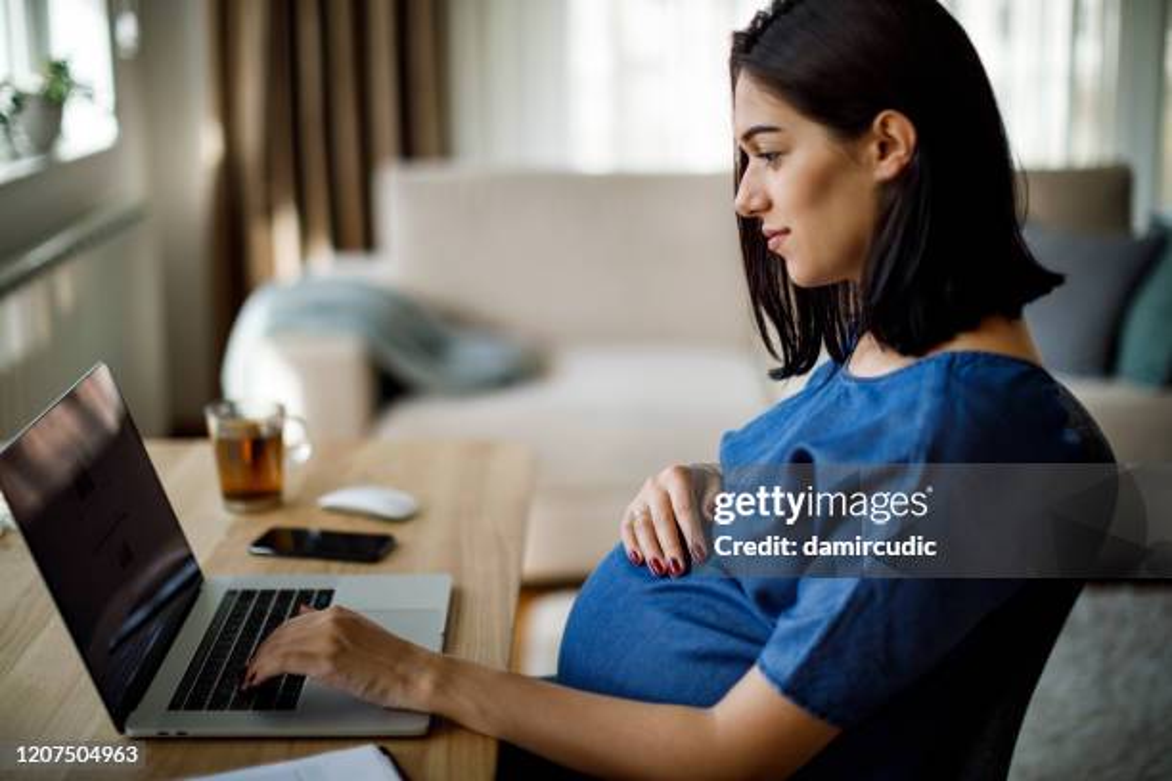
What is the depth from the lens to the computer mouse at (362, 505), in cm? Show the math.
Opposite edges: (320, 495), (419, 511)
Physical size parallel to the image plane: about 9.9 cm
Size in the image = sqrt((419 - 320)^2 + (511 - 495)^2) = 100 px
Focal length: about 1390 px
Depth = focal length * physical size / size in the image = 1390 * 9.9 / 100 = 137.6 cm
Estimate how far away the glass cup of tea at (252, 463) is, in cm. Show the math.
Opposite edges: (258, 402), (258, 511)
Physical size parallel to the image plane: about 10.8 cm
Size in the image = 511 - 402 = 109 px
Depth = focal length * physical size / size in the image = 1390 * 10.8 / 109 = 137.7 cm
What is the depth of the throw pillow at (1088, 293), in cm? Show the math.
Opposite edges: (1095, 232), (1095, 377)
Physical size parallel to the image plane: about 29.4 cm
Size in the image = 377 - 232 = 145 px
Depth = focal length * physical size / size in the image = 1390 * 29.4 / 145 = 281.8 cm
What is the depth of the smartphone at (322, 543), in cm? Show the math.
Opposite edges: (253, 540), (394, 550)
Physical size parallel to the image plane: about 12.9 cm
Size in the image = sqrt((394 - 253)^2 + (550 - 540)^2) = 141 px
Depth = focal length * physical size / size in the image = 1390 * 12.9 / 141 = 127.2 cm
